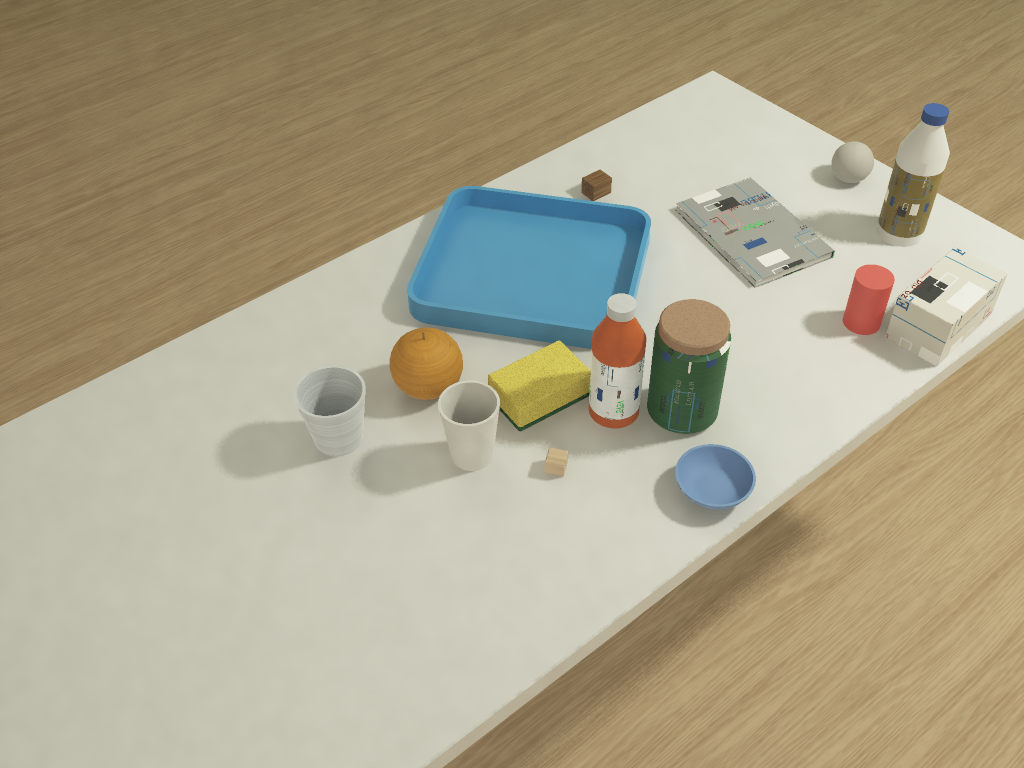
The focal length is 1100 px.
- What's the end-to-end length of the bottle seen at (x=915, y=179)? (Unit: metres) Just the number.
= 0.19
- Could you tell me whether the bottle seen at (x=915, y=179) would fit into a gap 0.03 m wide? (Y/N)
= N.
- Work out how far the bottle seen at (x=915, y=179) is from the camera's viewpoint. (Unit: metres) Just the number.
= 1.37
